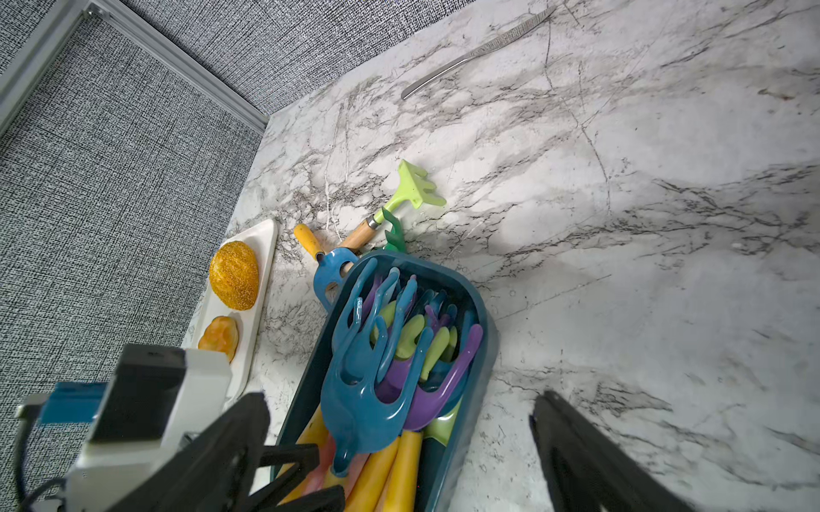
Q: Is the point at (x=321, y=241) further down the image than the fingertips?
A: no
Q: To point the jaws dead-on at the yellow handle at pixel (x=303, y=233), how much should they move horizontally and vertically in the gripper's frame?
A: left 159 mm, then down 100 mm
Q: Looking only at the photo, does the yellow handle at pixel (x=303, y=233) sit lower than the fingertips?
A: no
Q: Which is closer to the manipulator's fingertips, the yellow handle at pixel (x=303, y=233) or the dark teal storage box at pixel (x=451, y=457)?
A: the dark teal storage box
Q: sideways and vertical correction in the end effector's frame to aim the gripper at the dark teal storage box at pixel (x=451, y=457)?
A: right 33 mm, then down 113 mm
